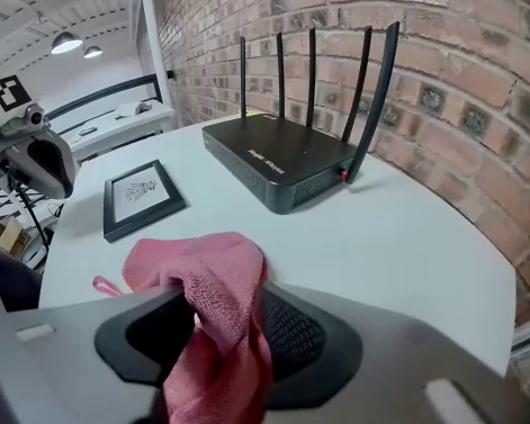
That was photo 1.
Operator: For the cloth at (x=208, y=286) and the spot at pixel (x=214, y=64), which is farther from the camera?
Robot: spot at pixel (x=214, y=64)
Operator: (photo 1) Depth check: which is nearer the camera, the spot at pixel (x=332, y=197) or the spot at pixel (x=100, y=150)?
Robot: spot at pixel (x=332, y=197)
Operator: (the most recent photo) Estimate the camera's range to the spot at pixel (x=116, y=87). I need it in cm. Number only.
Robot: 90.8
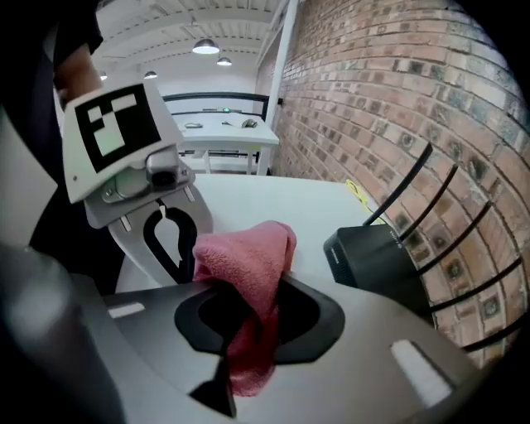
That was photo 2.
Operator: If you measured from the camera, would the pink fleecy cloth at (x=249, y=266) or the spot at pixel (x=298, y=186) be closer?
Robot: pink fleecy cloth at (x=249, y=266)
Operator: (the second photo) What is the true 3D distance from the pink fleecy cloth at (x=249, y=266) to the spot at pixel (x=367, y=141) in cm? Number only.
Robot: 54.4
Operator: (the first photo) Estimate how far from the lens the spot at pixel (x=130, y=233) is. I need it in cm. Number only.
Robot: 17.1
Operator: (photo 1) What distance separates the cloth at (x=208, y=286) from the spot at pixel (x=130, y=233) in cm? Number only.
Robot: 16.7
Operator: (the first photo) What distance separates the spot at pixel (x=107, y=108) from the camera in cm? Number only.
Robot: 253.5
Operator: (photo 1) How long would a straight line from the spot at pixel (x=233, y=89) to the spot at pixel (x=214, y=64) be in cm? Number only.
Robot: 21.7
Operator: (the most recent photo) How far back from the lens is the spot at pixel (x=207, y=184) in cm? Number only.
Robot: 26.4
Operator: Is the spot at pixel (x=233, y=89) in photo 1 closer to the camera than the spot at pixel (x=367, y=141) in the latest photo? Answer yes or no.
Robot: No
